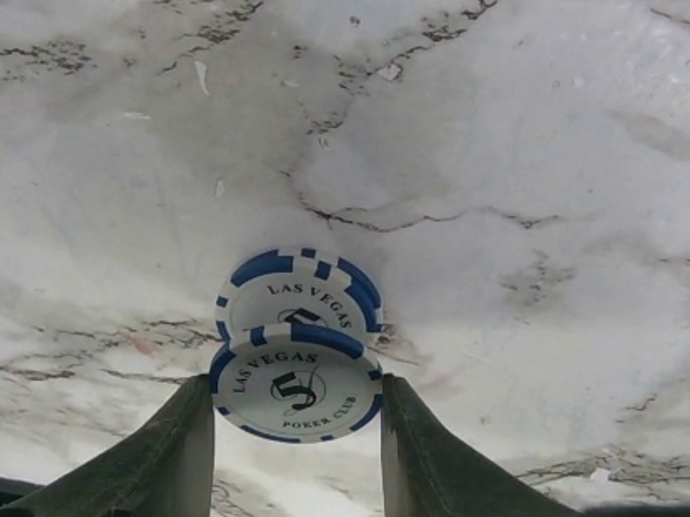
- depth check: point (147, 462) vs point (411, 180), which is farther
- Point (411, 180) is the more distant one.
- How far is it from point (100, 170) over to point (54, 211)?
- Estimated: 0.7 inches.
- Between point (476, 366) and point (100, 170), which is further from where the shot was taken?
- Point (476, 366) is further away.
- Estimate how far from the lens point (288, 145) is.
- Maybe 5.4 inches.
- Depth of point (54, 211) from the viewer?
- 6.0 inches from the camera.
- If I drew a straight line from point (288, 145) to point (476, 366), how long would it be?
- It's about 3.1 inches.
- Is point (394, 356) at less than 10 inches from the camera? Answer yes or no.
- Yes
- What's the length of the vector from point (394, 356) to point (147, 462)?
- roughly 3.6 inches
